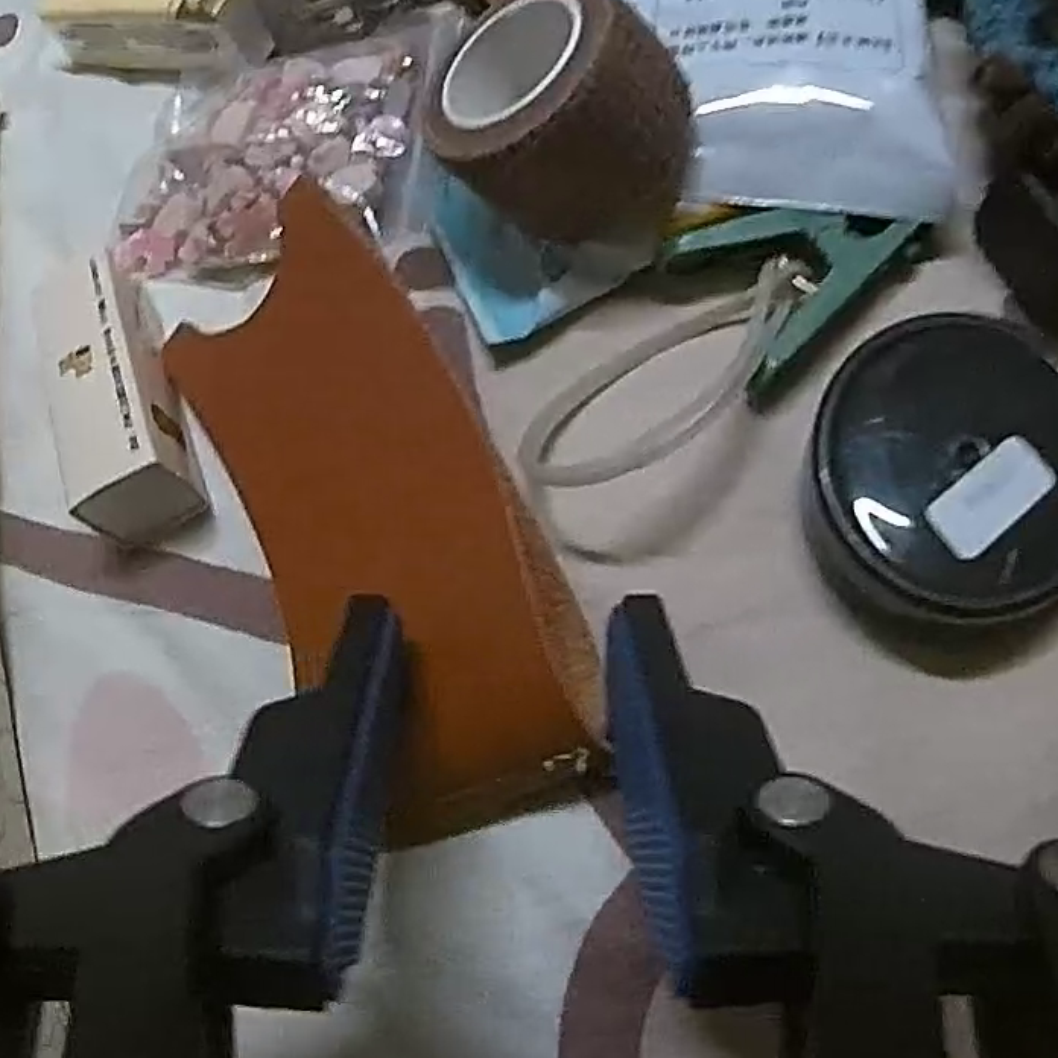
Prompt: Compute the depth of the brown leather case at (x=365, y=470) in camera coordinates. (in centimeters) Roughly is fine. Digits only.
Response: 13

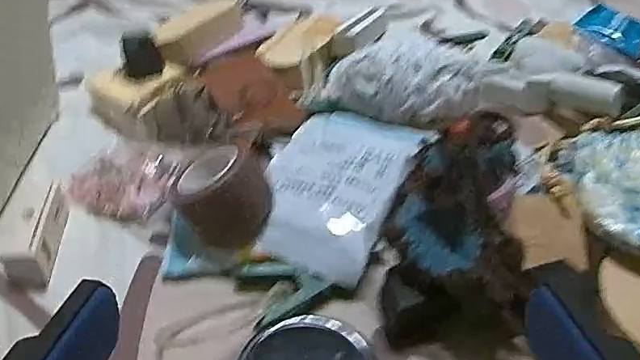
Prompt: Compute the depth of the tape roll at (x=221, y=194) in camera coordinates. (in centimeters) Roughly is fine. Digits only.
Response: 19

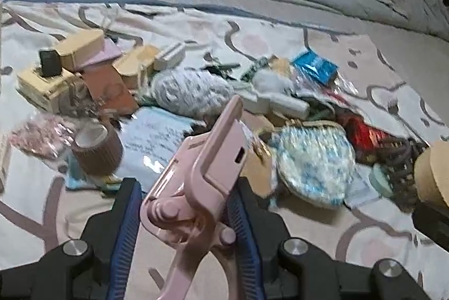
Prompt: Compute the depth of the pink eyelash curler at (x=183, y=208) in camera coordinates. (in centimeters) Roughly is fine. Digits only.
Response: 9

